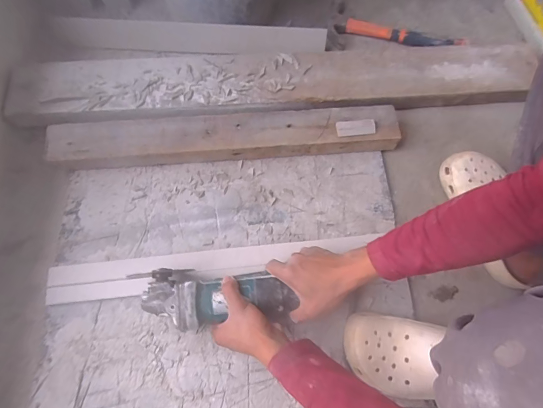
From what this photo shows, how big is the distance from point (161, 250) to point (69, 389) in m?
0.240

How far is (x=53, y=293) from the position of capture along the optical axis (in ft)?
1.760

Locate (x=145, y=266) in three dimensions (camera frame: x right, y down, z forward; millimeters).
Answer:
(-211, 104, 553)

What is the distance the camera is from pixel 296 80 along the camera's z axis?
66.2cm

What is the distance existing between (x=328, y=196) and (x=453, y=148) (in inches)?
10.97

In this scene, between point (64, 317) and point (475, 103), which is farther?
point (475, 103)

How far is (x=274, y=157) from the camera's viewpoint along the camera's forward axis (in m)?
0.648

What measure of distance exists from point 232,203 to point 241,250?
0.311 ft

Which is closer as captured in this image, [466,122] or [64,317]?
[64,317]

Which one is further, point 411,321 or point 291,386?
point 411,321

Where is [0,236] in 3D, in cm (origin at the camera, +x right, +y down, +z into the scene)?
(-45.7, 5.5, 56.2)

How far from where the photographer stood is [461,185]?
0.601 metres

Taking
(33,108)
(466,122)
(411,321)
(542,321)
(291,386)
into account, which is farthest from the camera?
(466,122)

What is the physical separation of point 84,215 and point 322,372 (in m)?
0.483

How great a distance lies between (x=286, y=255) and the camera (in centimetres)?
57.2

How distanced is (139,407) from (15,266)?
31.5cm

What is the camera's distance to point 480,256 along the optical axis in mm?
380

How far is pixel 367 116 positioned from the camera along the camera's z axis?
0.637 m

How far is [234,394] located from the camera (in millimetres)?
497

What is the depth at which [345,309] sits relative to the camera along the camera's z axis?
1.788ft

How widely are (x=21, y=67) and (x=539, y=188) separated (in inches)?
32.87

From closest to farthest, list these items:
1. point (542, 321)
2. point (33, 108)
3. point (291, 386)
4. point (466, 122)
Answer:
point (542, 321) < point (291, 386) < point (33, 108) < point (466, 122)

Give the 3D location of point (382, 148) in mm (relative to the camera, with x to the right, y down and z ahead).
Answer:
(219, -108, 650)
